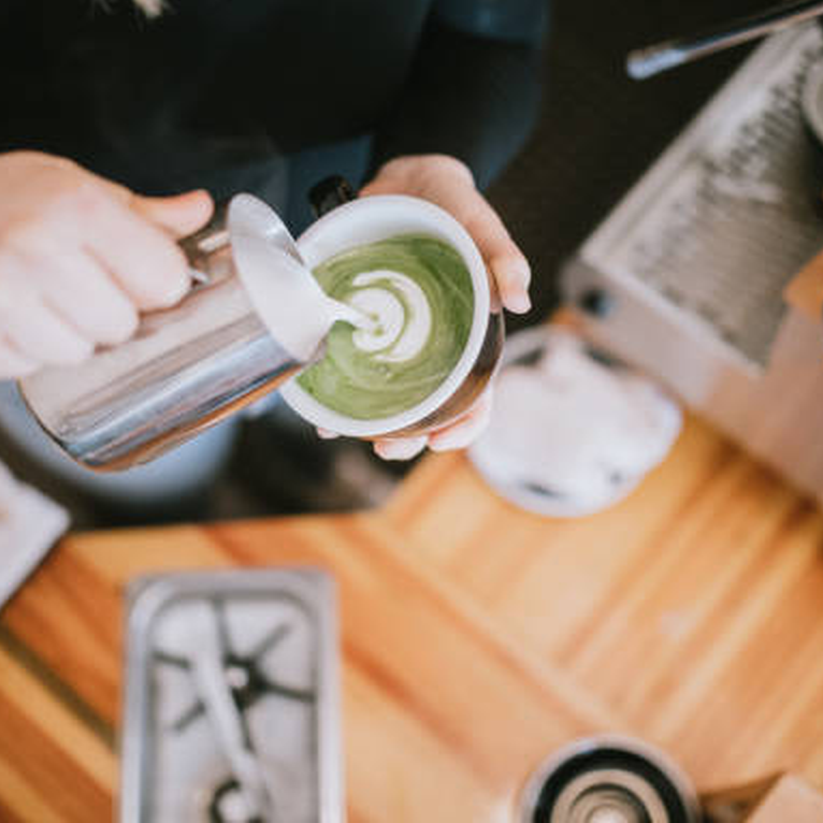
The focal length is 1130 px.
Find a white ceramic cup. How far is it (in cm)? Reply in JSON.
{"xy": [482, 321], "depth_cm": 42.0}
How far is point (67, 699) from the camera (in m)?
0.670
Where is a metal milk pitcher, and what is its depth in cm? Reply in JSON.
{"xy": [192, 347], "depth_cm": 38.8}
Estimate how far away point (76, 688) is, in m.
0.674
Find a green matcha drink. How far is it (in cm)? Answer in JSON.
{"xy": [398, 327], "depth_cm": 45.5}
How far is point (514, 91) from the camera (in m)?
0.621
